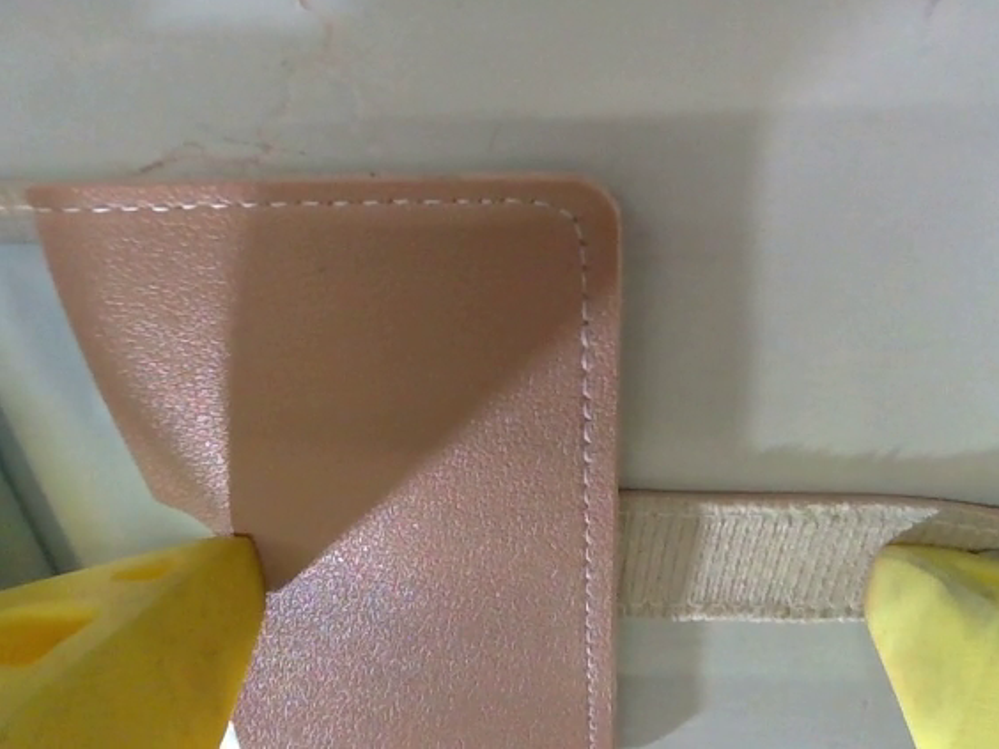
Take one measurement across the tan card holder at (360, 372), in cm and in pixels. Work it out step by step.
Real span ≈ 5.8 cm
Edge pixels: (140, 463), (613, 463)
Apparent span = 613 - 140 = 473 px
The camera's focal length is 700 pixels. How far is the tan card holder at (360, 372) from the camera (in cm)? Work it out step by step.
Distance from the camera = focal length · real span / apparent span = 700 · 5.8 / 473 = 8.6 cm
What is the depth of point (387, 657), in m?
0.096
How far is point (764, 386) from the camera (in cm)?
7.7
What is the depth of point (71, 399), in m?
0.084
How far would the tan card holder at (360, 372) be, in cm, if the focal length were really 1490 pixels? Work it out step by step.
Distance from the camera = focal length · real span / apparent span = 1490 · 5.8 / 473 = 18.3 cm
